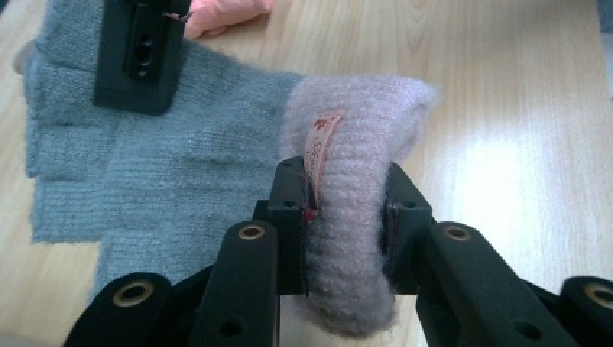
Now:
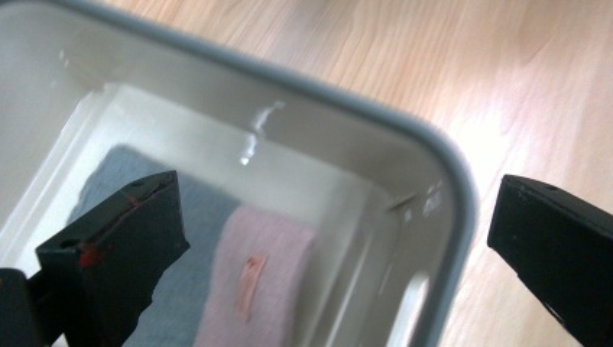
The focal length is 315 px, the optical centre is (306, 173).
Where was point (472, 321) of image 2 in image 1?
out of view
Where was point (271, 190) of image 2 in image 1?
out of view
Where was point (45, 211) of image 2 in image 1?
out of view
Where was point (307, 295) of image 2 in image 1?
out of view
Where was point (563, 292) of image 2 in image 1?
on the gripper
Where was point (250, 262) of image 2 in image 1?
moved
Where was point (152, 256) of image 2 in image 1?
on the gripper
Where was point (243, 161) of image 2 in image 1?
out of view
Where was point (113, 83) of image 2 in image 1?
out of view
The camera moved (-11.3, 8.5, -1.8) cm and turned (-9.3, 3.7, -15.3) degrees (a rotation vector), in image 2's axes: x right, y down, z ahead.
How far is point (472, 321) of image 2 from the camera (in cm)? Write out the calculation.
Same point in image 1: out of view, so can't triangulate
Estimated depth ≈ 18.9 cm
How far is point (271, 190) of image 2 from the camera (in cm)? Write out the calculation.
Same point in image 1: out of view, so can't triangulate
Estimated depth ≈ 21.1 cm
